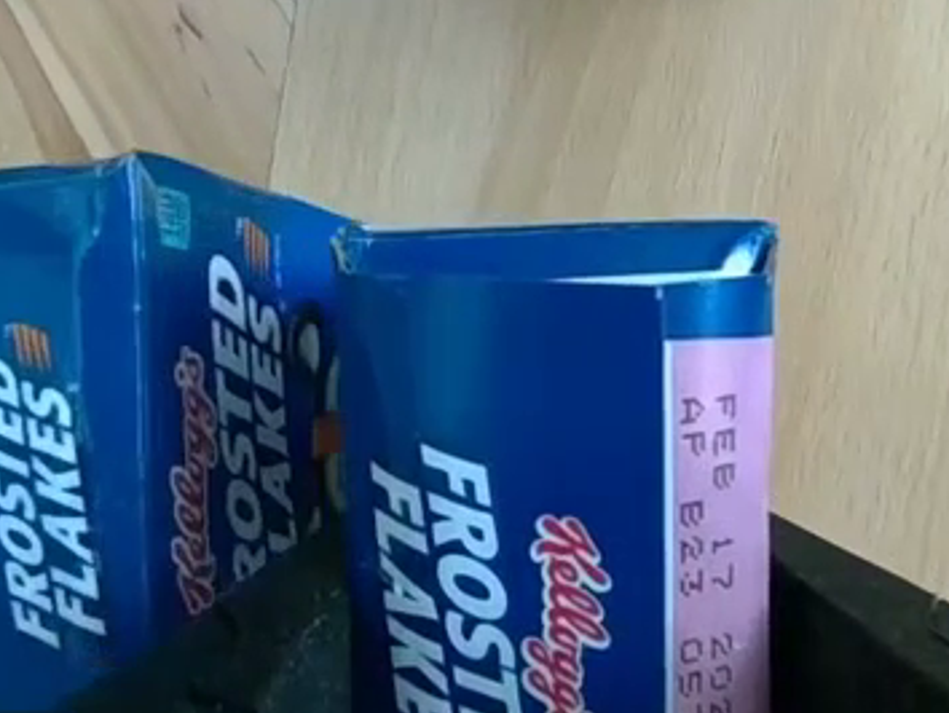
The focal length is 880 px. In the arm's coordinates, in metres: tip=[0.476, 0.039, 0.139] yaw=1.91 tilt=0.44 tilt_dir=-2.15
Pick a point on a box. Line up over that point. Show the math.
Box: pixel (87, 376)
Where the gripper would land: (559, 527)
Gap right in the image: about -0.042 m
Gap up in the image: about 0.018 m
Image right, in the arm's axes = (cos(yaw), sin(yaw)) = (cos(1.91), sin(1.91)) = (-0.333, 0.943)
Image up, in the arm's axes = (-sin(yaw), cos(yaw)) = (-0.943, -0.333)
Move = gap right * image right + gap up * image up = -0.042 * (-0.333, 0.943) + 0.018 * (-0.943, -0.333) = (-0.003, -0.046) m
New position = tip + move = (0.476, 0.039) + (-0.003, -0.046) = (0.473, -0.007) m
Length of the move = sqrt((-0.003)^2 + (-0.046)^2) = 0.046 m
Lined up before the move (within 0.02 m)? 0.046 >= 0.02, so no
